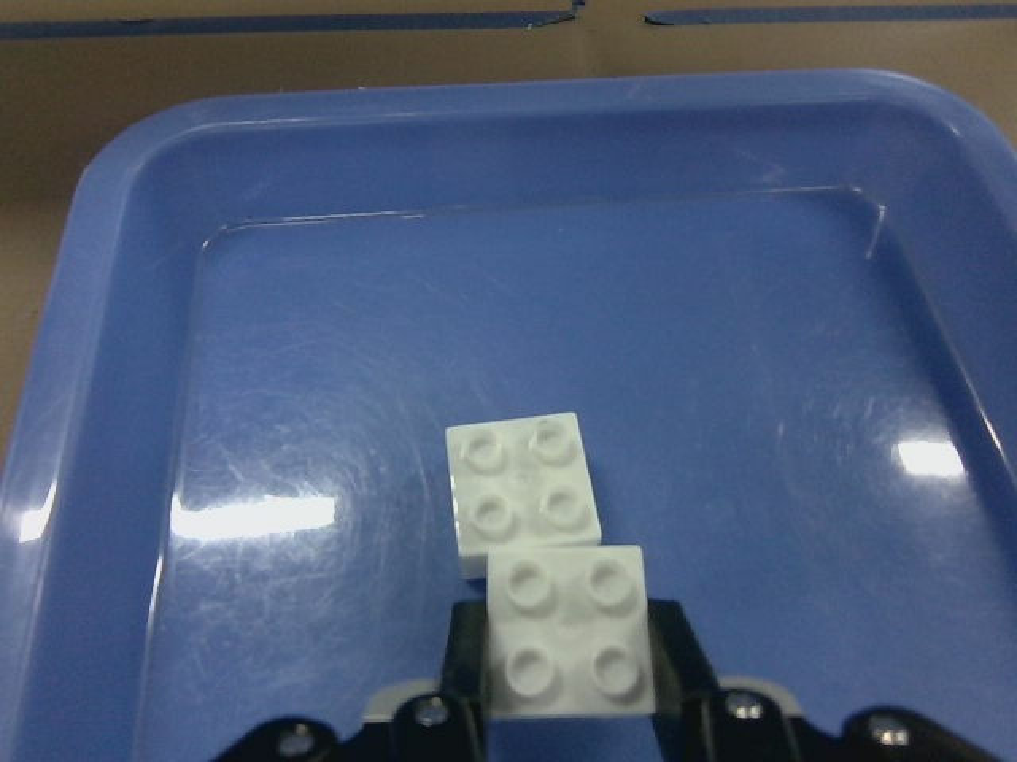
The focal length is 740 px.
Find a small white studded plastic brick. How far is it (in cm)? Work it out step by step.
Pixel: (568, 626)
Edge pixels: (568, 547), (571, 717)
Span in the image = √((571 − 568)² + (717 − 547)²) = 170 px
True span ≈ 3.2 cm
Depth = focal length × true span / span in the image = 740 × 3.2 / 170 = 13.9 cm
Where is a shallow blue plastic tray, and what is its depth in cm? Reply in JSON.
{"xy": [96, 397], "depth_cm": 17.2}
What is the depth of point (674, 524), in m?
0.186
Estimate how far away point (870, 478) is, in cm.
19.4
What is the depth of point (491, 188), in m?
0.236
